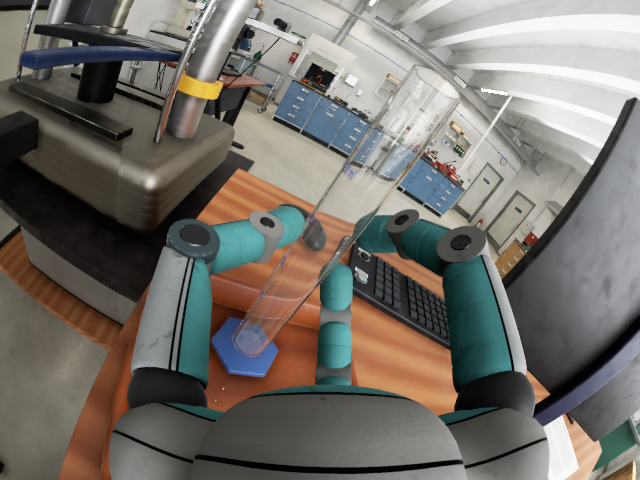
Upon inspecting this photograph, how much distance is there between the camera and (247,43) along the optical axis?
4.58 metres

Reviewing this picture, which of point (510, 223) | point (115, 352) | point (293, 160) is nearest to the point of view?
point (115, 352)

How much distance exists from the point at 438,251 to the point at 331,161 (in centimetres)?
424.0

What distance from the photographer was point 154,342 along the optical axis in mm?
56

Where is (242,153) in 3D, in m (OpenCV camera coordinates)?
(-0.812, -0.906, 2.560)

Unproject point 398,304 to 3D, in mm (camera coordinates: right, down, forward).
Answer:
(129, 106, 409)

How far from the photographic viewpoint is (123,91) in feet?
1.50

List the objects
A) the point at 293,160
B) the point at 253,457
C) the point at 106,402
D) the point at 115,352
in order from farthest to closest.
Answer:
the point at 293,160, the point at 115,352, the point at 106,402, the point at 253,457

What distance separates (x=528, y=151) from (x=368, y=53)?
6.01 metres

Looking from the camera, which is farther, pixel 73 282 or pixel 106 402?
pixel 73 282

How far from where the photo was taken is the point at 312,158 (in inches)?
145.71

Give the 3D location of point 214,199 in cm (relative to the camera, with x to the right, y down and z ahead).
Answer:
(-17.3, -6.6, 40.2)

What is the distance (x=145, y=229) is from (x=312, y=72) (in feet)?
16.85

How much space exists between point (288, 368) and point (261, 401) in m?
0.23

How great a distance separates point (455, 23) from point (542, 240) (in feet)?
21.24

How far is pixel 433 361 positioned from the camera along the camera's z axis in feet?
1.21

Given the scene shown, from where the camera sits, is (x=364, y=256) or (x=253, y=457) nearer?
(x=253, y=457)

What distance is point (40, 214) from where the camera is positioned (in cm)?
28.6

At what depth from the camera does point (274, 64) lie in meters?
5.88

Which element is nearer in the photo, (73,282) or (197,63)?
(197,63)

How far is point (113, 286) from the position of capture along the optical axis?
0.33 metres

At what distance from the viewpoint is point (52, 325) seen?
1.838 ft

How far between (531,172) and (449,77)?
14.797 ft
